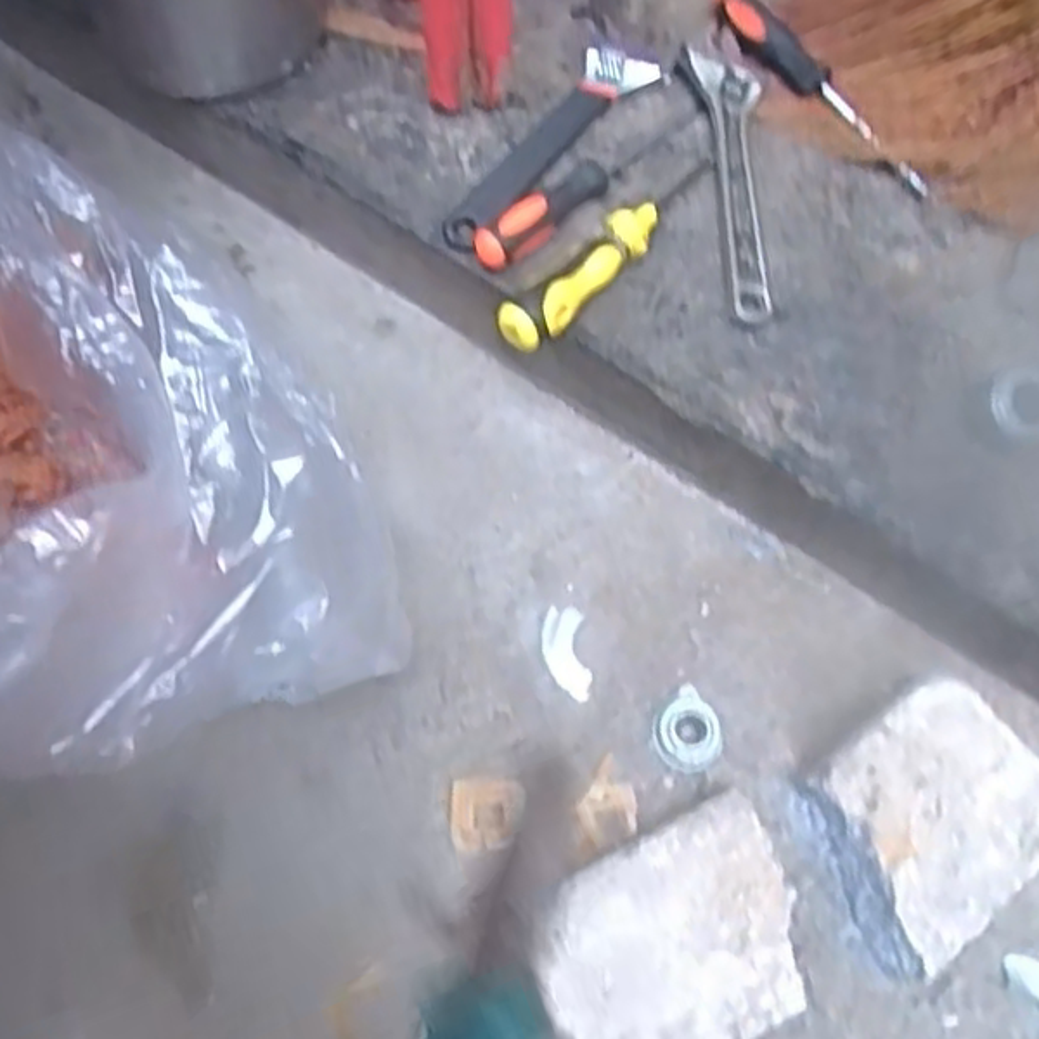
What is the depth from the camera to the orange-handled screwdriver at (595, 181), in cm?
59.4
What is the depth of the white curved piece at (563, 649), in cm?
60.7
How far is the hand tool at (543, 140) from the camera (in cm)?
62.4
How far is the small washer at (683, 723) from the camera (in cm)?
59.3
